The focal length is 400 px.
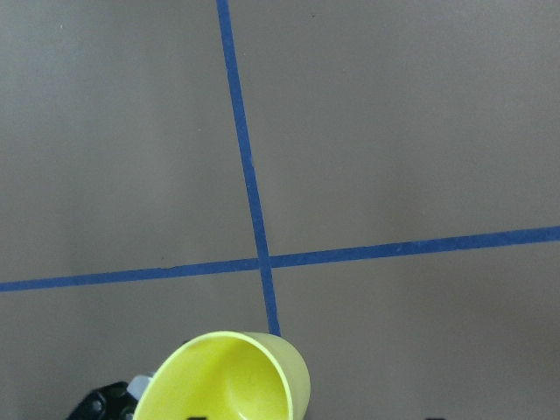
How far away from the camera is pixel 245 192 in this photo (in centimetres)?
33.8

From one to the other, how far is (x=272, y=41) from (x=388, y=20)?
0.296 ft

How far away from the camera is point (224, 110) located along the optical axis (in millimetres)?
339

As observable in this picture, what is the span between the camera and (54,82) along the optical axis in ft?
1.293

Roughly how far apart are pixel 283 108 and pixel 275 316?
0.171m

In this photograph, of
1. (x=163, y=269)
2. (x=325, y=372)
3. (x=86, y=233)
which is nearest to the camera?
(x=325, y=372)

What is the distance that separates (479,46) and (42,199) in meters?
0.413

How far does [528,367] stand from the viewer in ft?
0.918

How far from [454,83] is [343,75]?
79mm

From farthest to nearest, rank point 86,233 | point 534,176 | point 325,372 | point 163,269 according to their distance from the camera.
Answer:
1. point 86,233
2. point 163,269
3. point 325,372
4. point 534,176

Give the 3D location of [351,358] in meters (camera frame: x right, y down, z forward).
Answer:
(0.056, 0.119, 0.319)

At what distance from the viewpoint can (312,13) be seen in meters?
0.312

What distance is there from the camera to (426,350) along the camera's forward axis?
0.986ft

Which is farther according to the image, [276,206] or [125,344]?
[125,344]

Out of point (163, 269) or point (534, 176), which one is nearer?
point (534, 176)

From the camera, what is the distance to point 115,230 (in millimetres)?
381

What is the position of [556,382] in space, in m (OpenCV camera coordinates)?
(0.189, 0.120, 0.275)

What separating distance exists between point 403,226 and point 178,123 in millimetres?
207

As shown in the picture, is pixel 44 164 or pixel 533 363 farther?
pixel 44 164

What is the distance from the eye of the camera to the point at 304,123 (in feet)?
1.044

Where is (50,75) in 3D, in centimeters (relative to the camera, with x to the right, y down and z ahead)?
(-22.6, -13.1, 39.5)

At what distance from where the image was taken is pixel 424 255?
296 millimetres

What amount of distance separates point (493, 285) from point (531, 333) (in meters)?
0.040
